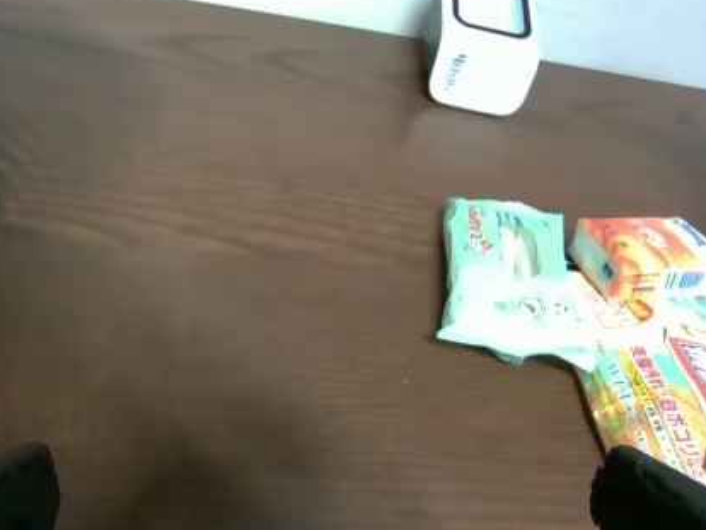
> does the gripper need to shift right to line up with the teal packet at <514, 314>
yes
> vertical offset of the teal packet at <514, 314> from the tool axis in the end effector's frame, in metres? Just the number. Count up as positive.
-0.071
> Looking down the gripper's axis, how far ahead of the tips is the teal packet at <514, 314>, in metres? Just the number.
0.185
